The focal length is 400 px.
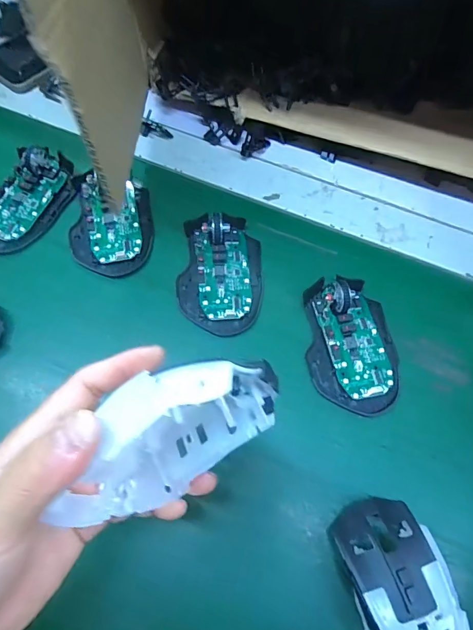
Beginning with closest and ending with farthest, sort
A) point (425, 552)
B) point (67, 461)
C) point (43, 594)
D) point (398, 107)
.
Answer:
point (67, 461), point (43, 594), point (425, 552), point (398, 107)

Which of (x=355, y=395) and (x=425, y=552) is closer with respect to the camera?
(x=425, y=552)

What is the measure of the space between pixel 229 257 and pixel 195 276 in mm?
35

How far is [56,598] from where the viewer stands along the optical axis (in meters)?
0.262

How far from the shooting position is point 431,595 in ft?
0.767

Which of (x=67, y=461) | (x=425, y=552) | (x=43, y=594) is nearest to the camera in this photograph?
(x=67, y=461)

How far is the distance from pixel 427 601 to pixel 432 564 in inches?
0.82

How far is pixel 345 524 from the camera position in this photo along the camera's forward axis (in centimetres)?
26.9

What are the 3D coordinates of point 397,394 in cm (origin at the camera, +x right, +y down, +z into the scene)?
(13.0, 6.4, 31.7)

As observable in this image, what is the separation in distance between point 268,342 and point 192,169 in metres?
0.204

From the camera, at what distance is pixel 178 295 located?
34.7 cm

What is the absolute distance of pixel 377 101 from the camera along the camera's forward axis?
1.298ft

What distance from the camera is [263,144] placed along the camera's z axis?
0.423 meters

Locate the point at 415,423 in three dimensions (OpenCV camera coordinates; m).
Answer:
(0.143, 0.087, 0.315)

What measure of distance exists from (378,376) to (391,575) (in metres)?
0.136

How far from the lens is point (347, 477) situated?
0.309 m

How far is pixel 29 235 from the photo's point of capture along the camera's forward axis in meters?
0.364

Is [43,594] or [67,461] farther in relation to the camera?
[43,594]

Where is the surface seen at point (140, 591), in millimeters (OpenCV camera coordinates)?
(-66, 190, 272)

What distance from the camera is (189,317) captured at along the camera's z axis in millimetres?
337

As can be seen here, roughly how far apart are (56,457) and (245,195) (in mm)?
318

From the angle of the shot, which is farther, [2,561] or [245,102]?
[245,102]

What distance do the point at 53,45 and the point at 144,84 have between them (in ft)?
0.679
